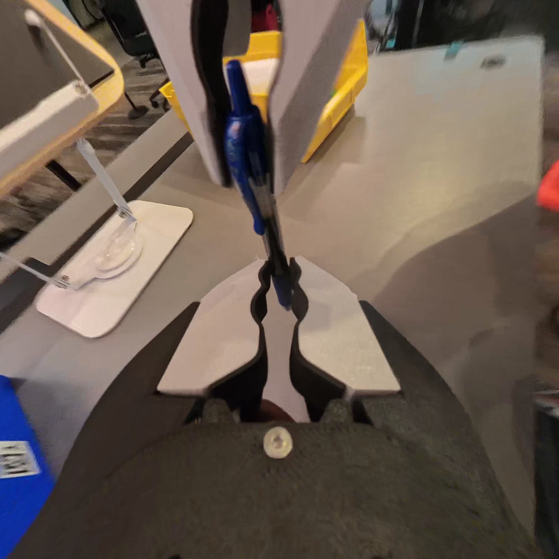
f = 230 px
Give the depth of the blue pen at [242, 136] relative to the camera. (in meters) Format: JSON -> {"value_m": 0.071}
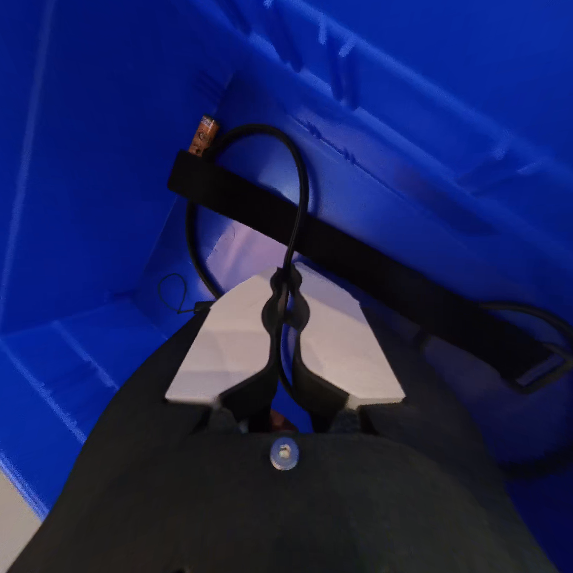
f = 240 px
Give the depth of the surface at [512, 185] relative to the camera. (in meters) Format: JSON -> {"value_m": 0.058}
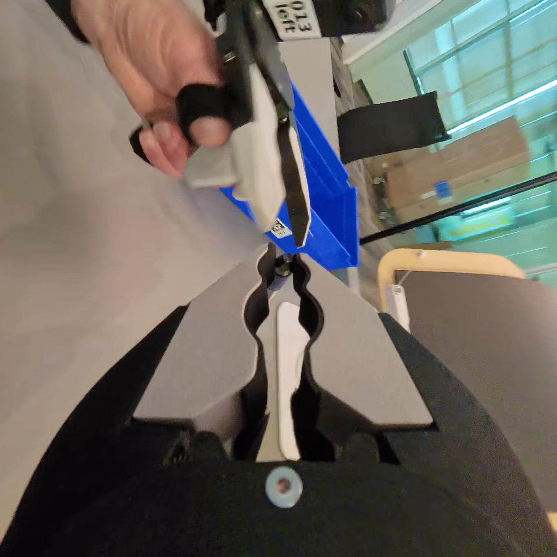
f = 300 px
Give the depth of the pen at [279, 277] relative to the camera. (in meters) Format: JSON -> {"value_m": 0.138}
